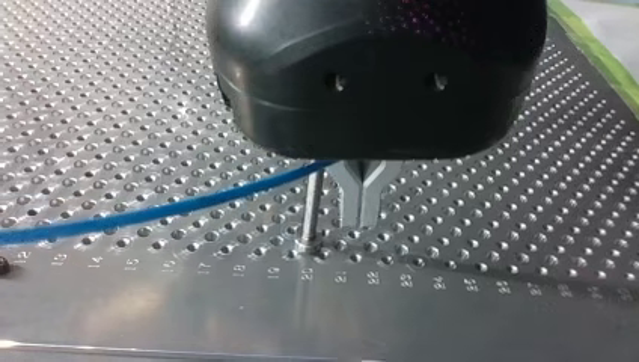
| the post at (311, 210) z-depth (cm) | 27 |
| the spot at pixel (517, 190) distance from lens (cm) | 35 |
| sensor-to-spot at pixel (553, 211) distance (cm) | 34 |
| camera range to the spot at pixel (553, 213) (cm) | 34 |
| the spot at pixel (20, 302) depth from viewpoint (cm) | 24 |
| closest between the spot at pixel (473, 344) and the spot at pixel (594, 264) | spot at pixel (473, 344) |
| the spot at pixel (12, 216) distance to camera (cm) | 28 |
